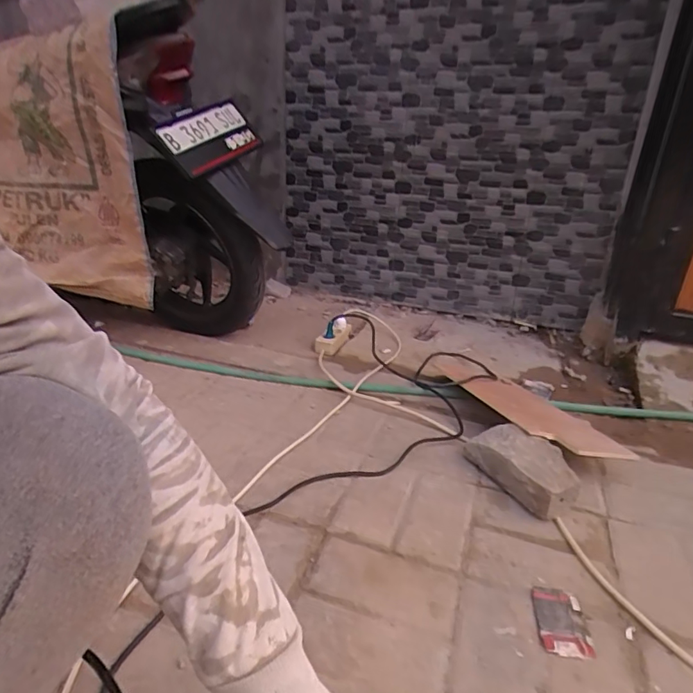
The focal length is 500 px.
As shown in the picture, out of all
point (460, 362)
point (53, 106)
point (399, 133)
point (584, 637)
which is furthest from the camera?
point (399, 133)

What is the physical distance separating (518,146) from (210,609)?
1.557m

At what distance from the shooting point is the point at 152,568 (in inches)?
12.96

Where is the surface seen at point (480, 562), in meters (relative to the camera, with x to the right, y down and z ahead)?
(0.202, 0.325, 0.747)

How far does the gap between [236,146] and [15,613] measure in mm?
1133

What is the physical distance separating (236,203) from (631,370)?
1111mm

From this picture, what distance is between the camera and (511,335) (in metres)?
1.652

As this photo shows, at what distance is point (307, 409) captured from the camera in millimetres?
1131

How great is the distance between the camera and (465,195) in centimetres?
161.6

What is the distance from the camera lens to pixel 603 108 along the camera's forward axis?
1.358m

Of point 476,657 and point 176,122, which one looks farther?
point 176,122

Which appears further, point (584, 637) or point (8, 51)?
point (8, 51)

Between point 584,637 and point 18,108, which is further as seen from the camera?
point 18,108

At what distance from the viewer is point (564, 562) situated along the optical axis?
75.0 centimetres

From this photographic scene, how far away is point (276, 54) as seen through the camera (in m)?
1.609

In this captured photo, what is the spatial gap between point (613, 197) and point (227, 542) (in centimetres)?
150.4

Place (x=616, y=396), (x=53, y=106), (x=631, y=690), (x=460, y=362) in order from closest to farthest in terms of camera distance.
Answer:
(x=631, y=690) < (x=53, y=106) < (x=616, y=396) < (x=460, y=362)

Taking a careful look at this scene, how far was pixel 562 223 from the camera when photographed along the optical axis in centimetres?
155.0

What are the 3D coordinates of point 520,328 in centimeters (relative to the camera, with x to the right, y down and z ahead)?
(58.4, -6.2, 166.9)

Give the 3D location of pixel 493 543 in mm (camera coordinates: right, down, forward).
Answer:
(232, 310, 782)

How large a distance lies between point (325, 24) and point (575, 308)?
1.191 m

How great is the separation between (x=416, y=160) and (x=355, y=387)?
34.02 inches

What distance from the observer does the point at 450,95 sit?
5.018ft
